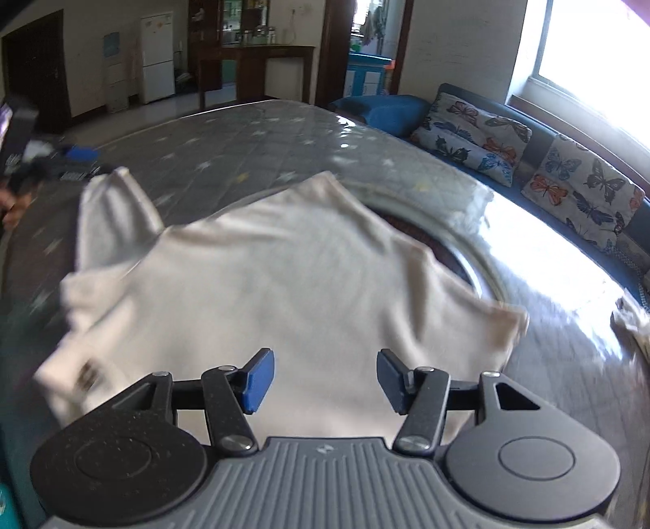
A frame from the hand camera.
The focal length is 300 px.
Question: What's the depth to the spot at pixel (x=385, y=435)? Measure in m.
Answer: 0.161

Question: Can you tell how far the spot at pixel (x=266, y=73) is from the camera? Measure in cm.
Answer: 260.2

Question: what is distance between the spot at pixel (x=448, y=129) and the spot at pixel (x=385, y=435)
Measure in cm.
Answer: 167.4

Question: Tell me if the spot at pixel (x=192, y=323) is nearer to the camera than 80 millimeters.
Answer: No

